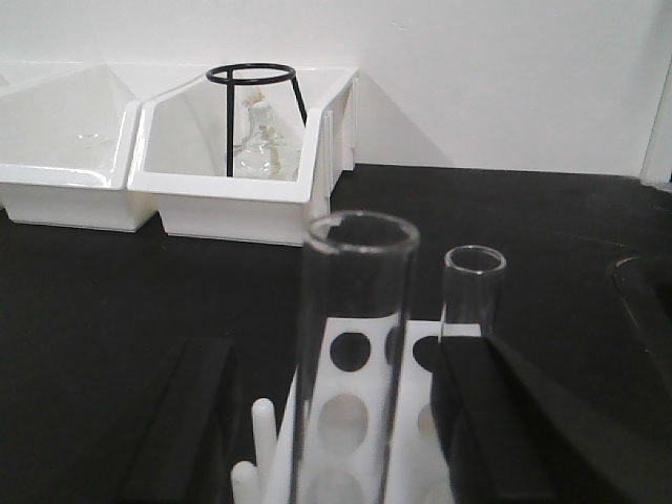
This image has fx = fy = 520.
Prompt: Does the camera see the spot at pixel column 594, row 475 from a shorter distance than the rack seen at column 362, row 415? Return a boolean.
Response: true

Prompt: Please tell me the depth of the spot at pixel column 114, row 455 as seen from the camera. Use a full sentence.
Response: The spot at pixel column 114, row 455 sits 7.4 centimeters from the camera.

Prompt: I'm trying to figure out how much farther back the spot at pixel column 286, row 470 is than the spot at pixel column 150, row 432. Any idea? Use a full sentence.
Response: Behind the spot at pixel column 150, row 432, at a greater camera distance, sits the spot at pixel column 286, row 470, by 5.9 centimeters.

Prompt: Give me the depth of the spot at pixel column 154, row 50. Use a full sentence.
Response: The photo places the spot at pixel column 154, row 50 at a depth of 61.6 centimeters.

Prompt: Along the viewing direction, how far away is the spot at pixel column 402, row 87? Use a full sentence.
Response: The distance from the camera to the spot at pixel column 402, row 87 is 58.3 centimeters.

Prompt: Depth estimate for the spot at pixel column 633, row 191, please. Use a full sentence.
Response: Seen from the camera, the spot at pixel column 633, row 191 lies at a depth of 54.2 centimeters.

